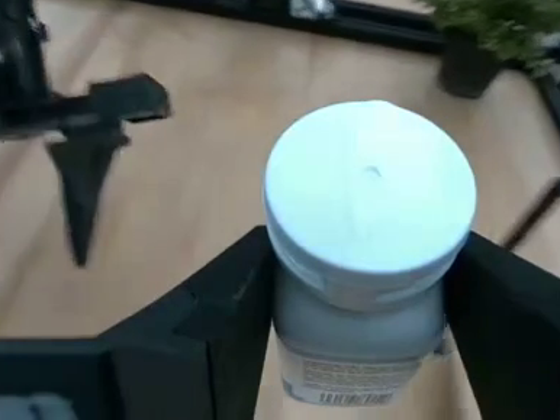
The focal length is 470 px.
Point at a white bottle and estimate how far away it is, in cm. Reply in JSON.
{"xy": [369, 175], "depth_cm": 8.4}
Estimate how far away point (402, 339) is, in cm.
9.0
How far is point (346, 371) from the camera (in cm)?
9.5
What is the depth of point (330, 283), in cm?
7.9
